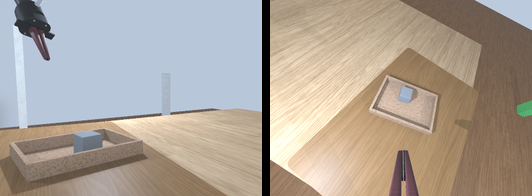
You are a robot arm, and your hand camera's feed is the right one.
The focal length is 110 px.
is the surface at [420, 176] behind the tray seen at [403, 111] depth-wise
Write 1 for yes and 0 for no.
0
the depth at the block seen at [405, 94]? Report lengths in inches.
The camera is 14.8 inches from the block seen at [405, 94].
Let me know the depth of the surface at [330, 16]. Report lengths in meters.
The camera is 0.536 meters from the surface at [330, 16].
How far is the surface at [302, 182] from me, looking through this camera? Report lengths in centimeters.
Close to 81.7 centimeters.
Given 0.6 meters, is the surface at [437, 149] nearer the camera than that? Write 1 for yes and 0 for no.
1
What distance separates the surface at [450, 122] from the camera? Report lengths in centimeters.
I'd say 41.3 centimeters.
